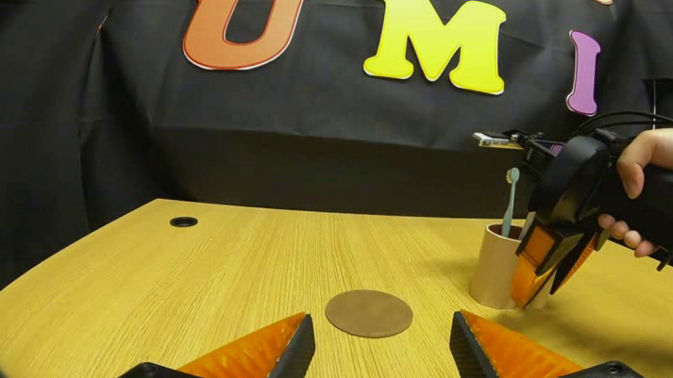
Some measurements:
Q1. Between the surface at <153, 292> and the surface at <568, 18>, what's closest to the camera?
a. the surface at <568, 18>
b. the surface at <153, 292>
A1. b.

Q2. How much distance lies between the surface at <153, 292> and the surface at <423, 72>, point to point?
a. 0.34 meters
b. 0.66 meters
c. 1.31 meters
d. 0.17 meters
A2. b.

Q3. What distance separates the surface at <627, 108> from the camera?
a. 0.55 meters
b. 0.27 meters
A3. a.

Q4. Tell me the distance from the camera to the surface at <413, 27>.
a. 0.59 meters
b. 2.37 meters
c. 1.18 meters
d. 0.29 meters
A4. a.

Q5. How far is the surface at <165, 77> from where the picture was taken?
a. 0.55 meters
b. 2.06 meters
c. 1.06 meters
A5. a.

